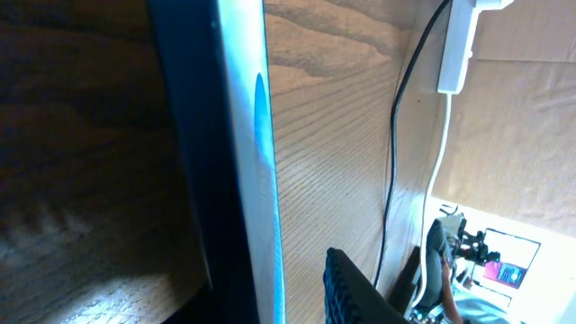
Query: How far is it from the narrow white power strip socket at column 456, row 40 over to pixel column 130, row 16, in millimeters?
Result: 393 millimeters
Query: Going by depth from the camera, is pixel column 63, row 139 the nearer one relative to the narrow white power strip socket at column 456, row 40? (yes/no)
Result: yes
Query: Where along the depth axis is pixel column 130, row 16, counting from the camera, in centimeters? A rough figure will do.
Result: 7 centimeters
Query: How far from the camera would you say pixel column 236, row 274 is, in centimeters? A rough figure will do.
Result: 7 centimeters
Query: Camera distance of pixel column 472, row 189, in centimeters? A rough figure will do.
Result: 83 centimeters
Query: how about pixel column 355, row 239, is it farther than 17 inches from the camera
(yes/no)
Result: no
